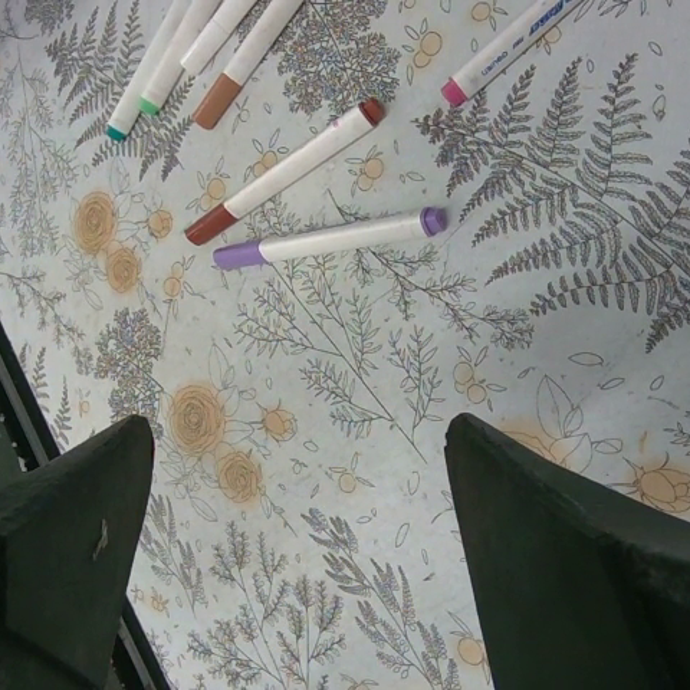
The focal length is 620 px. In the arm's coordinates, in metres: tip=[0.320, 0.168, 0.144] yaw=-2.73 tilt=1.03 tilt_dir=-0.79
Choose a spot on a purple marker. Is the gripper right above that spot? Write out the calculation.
Purple marker: at (411, 226)
Spot straight below the gripper: (469, 408)
Gap right in the picture ≈ -0.022 m
Gap up in the picture ≈ 0.080 m
Picture right, in the arm's axes = (cos(yaw), sin(yaw)) = (cos(-2.73), sin(-2.73)) = (-0.916, -0.400)
Picture up, in the arm's axes = (-sin(yaw), cos(yaw)) = (0.400, -0.916)
Move = gap right × picture right + gap up × picture up = -0.022 × (-0.916, -0.400) + 0.080 × (0.400, -0.916) = (0.052, -0.064) m
Target = tip + move = (0.320, 0.168) + (0.052, -0.064) = (0.372, 0.104) m
Length of the move = √(0.052² + (-0.064)²) = 0.082 m
Lined up (within 0.02 m)? 0.082 ≥ 0.02, so no
